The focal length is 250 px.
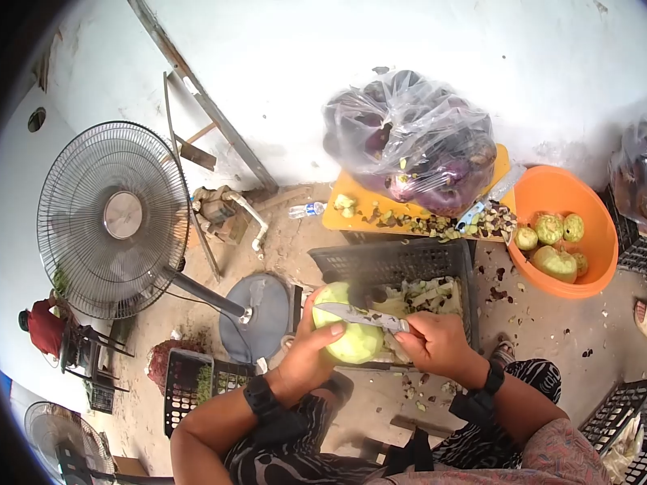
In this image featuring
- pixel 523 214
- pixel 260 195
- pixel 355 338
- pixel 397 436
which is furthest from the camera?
pixel 260 195

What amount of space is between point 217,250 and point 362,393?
1142 millimetres

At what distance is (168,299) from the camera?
1.40 meters

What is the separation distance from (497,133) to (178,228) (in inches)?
46.81

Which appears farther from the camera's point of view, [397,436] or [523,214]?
[523,214]

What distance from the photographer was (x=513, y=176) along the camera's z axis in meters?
0.58

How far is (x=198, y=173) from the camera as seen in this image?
62.14 inches

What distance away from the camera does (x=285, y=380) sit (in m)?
0.26

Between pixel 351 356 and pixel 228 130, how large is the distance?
1.26m

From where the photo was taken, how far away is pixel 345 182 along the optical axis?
81.8 centimetres

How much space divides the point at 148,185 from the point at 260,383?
51.1 cm

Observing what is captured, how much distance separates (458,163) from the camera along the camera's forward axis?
0.49m

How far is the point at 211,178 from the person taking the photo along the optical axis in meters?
1.61

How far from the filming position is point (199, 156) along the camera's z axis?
113.7 cm

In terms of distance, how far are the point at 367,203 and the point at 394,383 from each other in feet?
1.96

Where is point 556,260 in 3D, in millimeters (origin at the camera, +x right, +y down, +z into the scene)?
(723, 45, 522)

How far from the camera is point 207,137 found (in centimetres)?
124.4

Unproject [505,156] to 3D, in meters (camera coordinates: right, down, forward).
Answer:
(0.569, -0.291, 0.606)

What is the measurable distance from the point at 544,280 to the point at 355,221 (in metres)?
0.59

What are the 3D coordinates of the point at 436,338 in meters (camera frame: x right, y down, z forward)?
(0.128, 0.111, 0.250)

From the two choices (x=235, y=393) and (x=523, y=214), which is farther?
(x=523, y=214)

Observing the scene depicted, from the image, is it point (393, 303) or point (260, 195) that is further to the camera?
point (260, 195)

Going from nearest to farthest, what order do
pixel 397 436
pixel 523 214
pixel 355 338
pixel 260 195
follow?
pixel 355 338, pixel 397 436, pixel 523 214, pixel 260 195
